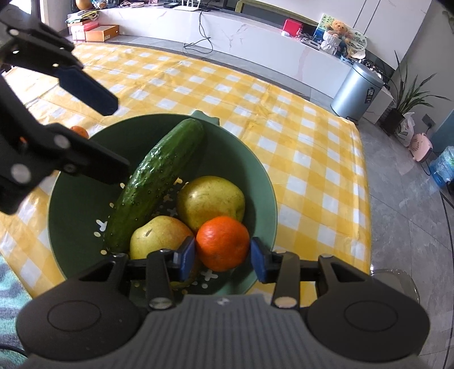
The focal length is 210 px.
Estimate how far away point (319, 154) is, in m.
0.347
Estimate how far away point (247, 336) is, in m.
0.043
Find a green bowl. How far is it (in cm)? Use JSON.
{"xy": [264, 182], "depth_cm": 19.3}
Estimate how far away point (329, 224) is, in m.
0.273
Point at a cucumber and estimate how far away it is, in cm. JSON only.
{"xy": [153, 184], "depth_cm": 18.5}
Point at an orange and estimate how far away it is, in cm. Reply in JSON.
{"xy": [223, 243], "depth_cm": 13.1}
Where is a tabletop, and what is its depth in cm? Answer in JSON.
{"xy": [312, 142], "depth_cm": 36.1}
